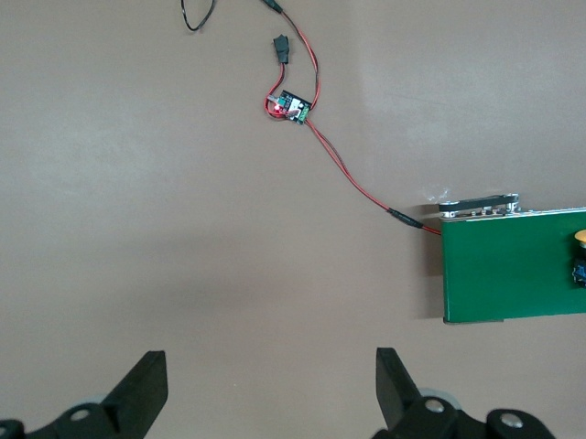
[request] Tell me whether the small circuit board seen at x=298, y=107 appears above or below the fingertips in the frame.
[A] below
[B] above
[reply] B
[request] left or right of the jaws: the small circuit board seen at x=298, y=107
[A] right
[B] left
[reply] A
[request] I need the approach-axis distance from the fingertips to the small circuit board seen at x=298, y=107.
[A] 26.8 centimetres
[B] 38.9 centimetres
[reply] B
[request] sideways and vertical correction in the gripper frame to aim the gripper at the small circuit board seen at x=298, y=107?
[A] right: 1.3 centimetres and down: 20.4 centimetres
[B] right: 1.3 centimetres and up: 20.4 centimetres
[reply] B
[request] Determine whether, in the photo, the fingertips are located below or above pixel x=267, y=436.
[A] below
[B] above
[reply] B
